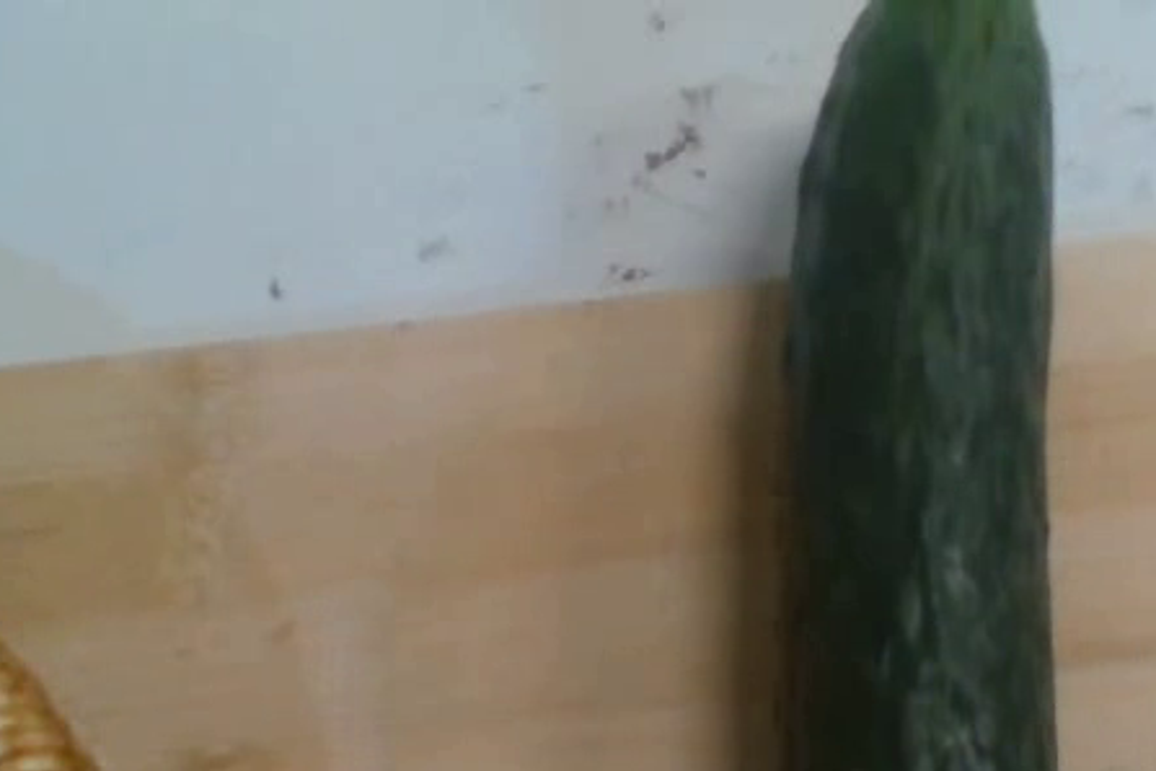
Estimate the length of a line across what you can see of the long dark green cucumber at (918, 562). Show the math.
Physical size ≈ 3.6 cm
Edge pixels: (785, 564), (1049, 561)
Size in the image = √((1049 - 785)² + (564 - 561)²) = 264 px
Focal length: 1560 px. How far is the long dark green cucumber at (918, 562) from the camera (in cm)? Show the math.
Distance = focal length · physical size / size in the image = 1560 · 3.6 / 264 = 21.3 cm
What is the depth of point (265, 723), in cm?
24.5
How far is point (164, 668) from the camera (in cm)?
25.0
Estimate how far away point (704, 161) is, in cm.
28.5
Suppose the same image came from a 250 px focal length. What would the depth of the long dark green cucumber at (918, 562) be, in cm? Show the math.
Distance = focal length · physical size / size in the image = 250 · 3.6 / 264 = 3.4 cm
